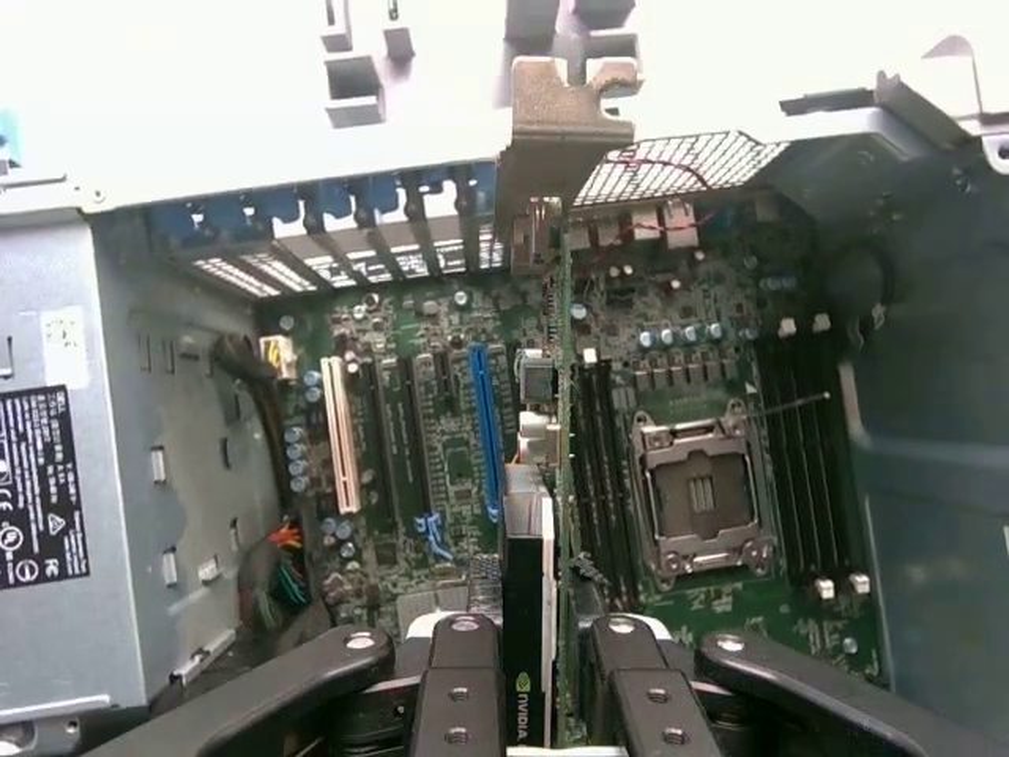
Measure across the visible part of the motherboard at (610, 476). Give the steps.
Physical size ≈ 31.1 cm
Opposite edges: (302, 533), (843, 434)
Size in pixels = √((843 − 302)² + (533 − 434)²) = 550 px
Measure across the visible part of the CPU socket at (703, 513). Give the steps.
Physical size ≈ 8.3 cm
Opposite edges: (692, 422), (711, 568)
Size in pixels = √((711 − 692)² + (568 − 422)²) = 147 px
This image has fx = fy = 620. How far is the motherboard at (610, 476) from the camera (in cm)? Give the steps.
Distance from the camera = focal length × physical size ÷ size in pixels = 620 × 31.1 ÷ 550 = 35.1 cm
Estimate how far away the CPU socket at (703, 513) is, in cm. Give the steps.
Distance from the camera = focal length × physical size ÷ size in pixels = 620 × 8.3 ÷ 147 = 35.0 cm
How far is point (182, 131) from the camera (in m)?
0.370
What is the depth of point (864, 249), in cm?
31.9
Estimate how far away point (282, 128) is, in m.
0.375
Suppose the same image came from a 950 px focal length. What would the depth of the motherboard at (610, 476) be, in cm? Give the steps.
Distance from the camera = focal length × physical size ÷ size in pixels = 950 × 31.1 ÷ 550 = 53.7 cm
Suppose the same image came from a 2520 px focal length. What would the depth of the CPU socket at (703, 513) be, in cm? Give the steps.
Distance from the camera = focal length × physical size ÷ size in pixels = 2520 × 8.3 ÷ 147 = 142.3 cm
